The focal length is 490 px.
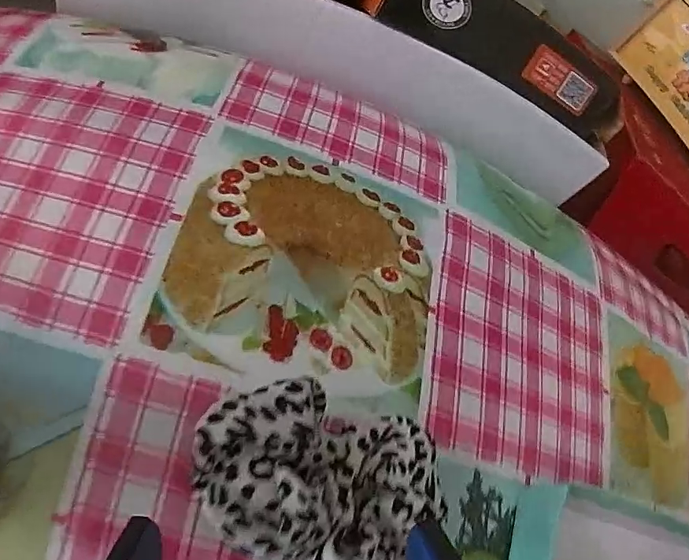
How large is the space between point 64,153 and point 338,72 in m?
0.176

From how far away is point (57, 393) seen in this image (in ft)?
0.451

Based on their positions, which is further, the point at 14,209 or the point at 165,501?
the point at 14,209

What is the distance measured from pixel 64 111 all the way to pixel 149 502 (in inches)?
6.85

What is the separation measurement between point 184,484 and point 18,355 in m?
0.074

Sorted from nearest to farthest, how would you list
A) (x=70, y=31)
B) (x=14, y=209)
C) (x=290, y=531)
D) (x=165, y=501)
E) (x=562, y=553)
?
(x=290, y=531)
(x=165, y=501)
(x=14, y=209)
(x=562, y=553)
(x=70, y=31)

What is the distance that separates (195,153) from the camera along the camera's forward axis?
20.1 cm

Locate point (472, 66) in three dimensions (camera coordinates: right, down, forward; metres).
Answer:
(0.083, -0.139, 0.281)

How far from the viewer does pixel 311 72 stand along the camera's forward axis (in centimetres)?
28.9

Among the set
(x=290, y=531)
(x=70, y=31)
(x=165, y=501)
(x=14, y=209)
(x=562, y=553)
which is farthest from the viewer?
(x=70, y=31)

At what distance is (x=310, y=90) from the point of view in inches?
9.75

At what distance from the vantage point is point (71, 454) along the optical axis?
5.13 inches

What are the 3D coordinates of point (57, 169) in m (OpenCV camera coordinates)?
(-0.115, -0.052, 0.173)

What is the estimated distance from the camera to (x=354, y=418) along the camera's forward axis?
174 millimetres

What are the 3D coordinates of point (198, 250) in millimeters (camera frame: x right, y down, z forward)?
(-56, -13, 182)

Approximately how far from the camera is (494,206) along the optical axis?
0.264 metres

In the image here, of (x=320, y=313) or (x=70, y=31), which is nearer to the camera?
(x=320, y=313)

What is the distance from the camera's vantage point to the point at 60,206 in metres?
0.167

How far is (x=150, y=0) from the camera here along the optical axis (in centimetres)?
25.5

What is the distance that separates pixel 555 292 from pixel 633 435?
0.320 ft

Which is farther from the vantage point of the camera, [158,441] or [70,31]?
[70,31]

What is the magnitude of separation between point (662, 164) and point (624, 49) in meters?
0.150

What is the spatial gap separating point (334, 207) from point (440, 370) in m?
0.085
